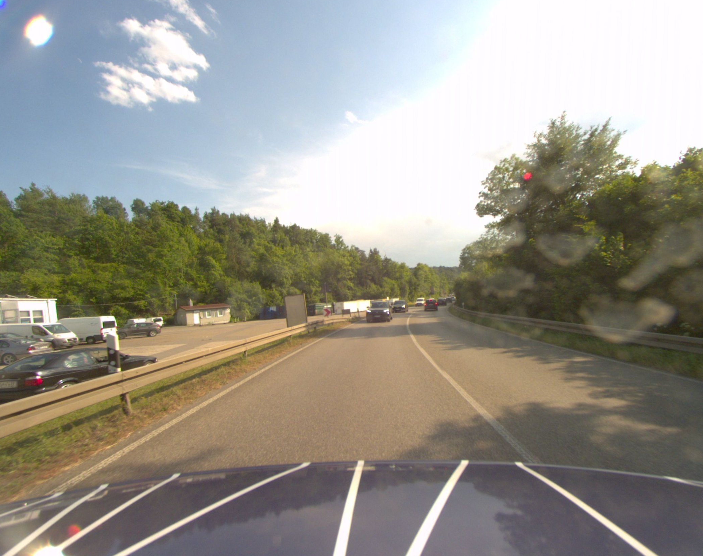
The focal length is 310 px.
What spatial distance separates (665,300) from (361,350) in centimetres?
987

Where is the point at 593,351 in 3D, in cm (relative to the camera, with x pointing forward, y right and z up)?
(822, 678, -206)

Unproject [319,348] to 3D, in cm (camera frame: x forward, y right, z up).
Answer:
(1134, -118, -268)

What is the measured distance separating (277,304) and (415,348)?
64.3 metres

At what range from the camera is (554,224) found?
1731 cm

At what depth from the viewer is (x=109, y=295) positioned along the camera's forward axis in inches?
2153

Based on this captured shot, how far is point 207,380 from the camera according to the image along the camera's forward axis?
712 cm

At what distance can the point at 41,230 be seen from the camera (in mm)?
60284

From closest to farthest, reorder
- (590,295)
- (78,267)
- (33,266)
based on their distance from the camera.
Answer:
(590,295)
(33,266)
(78,267)

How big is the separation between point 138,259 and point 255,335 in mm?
50736

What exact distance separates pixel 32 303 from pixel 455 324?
1426 inches

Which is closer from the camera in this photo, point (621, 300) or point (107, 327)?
point (621, 300)

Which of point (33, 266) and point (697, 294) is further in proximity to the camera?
point (33, 266)

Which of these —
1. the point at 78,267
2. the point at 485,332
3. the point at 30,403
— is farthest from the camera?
the point at 78,267

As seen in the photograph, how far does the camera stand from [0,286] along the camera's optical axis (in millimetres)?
46347

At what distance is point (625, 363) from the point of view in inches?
271

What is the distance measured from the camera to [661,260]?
10.1 metres

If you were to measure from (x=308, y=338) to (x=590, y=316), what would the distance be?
1140cm

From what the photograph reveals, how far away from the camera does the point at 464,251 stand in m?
75.1

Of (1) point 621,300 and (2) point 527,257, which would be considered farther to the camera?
(2) point 527,257

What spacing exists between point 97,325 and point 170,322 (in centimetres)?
3461

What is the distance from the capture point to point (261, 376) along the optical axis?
287 inches

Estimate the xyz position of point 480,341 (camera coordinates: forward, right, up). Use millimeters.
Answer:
(11708, 5077, -2517)
